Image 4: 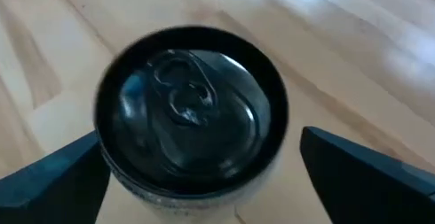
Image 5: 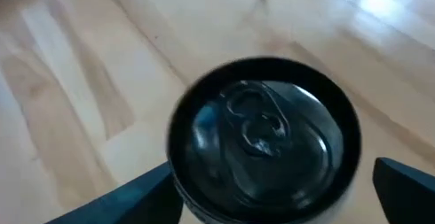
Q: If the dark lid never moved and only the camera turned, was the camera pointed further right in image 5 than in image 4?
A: no
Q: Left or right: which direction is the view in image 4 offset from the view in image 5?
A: right
